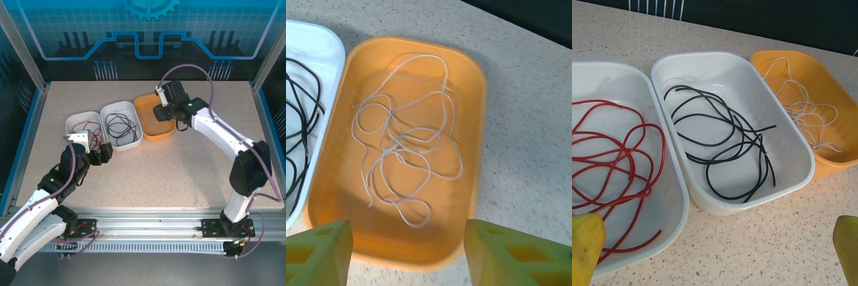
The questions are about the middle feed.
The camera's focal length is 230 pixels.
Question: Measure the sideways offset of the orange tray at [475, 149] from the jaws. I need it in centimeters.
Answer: right 7.2 centimetres

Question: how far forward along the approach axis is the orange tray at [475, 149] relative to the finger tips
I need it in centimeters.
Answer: 15.0 centimetres

